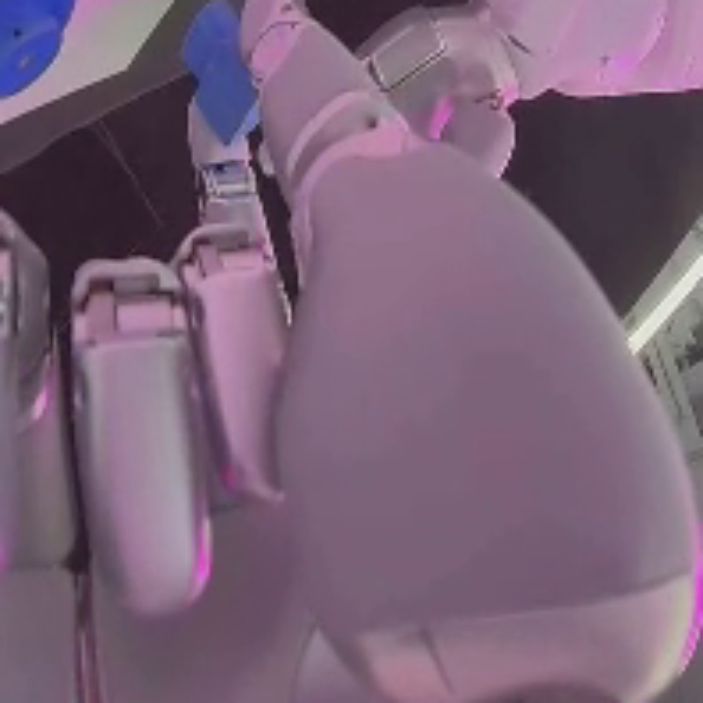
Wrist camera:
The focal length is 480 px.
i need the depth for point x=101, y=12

about 20.7 centimetres

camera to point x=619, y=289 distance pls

about 122.9 centimetres

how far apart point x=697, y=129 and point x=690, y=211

about 19.4 centimetres

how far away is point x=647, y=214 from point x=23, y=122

about 137.6 centimetres

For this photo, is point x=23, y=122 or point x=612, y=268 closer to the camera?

point x=23, y=122

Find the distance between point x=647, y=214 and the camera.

about 115.1 centimetres

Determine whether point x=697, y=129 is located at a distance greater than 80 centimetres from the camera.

yes

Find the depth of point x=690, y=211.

about 117.2 centimetres

